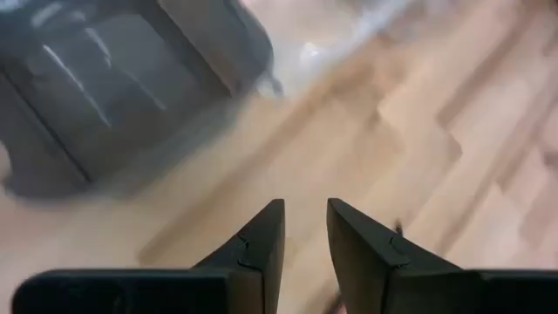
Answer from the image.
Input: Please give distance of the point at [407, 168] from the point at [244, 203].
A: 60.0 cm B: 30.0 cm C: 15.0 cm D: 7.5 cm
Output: C
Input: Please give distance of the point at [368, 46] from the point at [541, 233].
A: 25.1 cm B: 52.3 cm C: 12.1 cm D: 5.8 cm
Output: A
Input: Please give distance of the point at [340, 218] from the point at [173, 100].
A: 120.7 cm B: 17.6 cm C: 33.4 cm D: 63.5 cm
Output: B
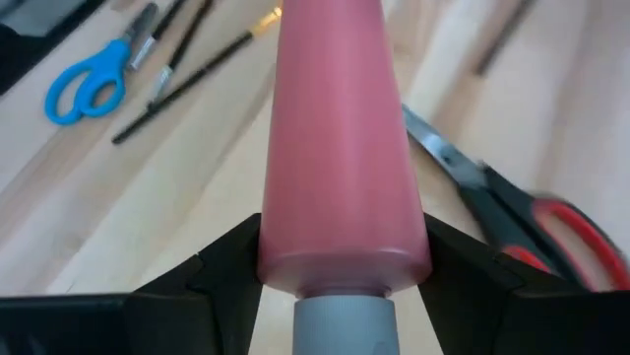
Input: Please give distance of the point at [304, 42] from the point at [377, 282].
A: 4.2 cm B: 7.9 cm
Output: B
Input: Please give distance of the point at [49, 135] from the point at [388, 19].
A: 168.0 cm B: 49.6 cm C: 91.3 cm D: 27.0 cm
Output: D
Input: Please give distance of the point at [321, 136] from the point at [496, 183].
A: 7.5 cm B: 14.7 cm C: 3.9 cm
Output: B
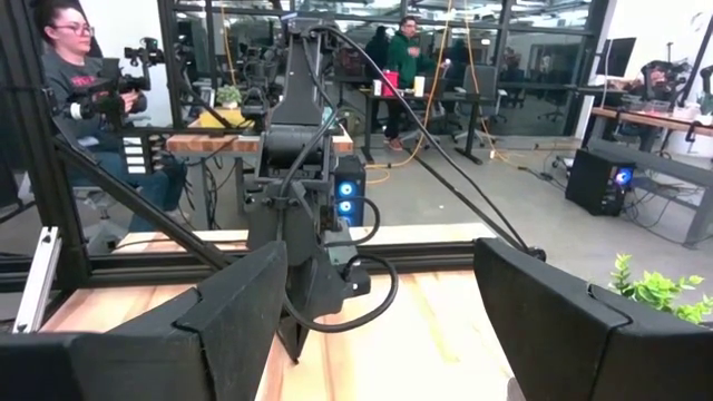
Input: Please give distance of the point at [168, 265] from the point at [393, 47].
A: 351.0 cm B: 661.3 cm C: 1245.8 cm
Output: A
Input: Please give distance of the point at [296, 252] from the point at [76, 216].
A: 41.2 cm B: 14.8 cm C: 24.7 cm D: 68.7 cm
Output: A
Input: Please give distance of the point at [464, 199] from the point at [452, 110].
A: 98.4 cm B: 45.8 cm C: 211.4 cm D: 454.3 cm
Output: C
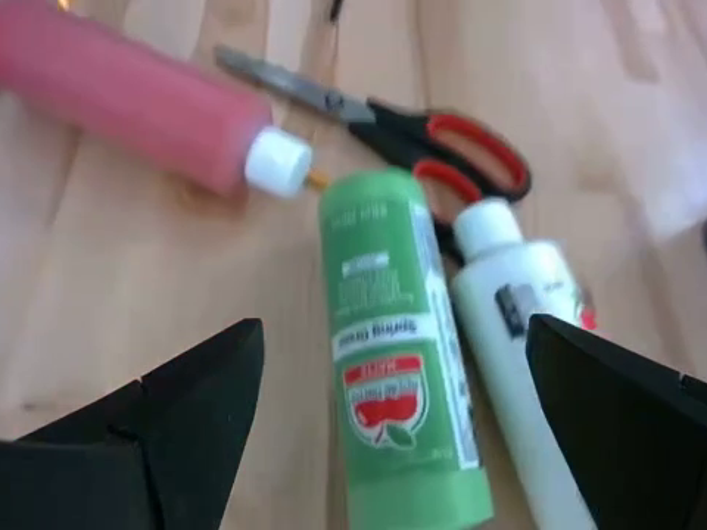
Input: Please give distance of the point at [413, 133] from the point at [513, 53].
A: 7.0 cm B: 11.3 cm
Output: B
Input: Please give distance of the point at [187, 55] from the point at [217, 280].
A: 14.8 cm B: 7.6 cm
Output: A
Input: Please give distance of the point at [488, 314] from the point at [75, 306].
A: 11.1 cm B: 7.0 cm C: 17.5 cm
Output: C
